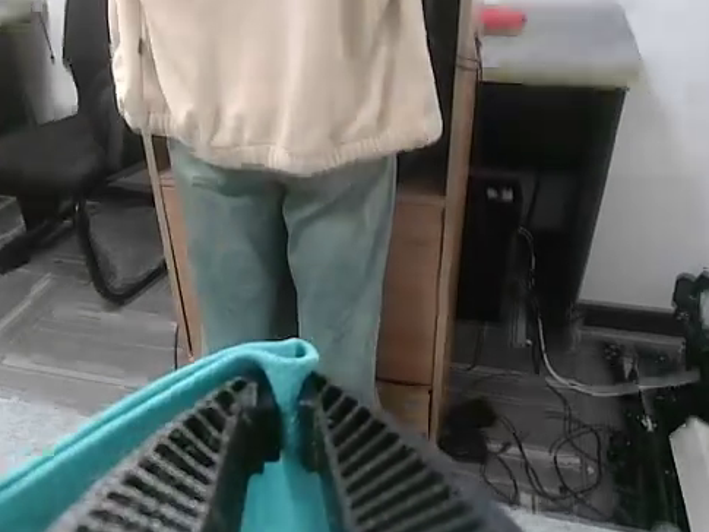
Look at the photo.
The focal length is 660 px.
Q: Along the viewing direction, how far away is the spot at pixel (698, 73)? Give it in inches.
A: Looks like 49.6 inches.
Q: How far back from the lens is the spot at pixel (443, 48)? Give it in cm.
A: The depth is 90.5 centimetres.
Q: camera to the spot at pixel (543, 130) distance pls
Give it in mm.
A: Roughly 1354 millimetres from the viewpoint.
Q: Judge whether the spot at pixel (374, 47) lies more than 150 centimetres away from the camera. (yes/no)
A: no
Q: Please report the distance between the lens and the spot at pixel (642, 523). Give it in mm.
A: Roughly 1082 millimetres.
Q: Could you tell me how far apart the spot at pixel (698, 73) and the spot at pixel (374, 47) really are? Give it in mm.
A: About 815 millimetres apart.
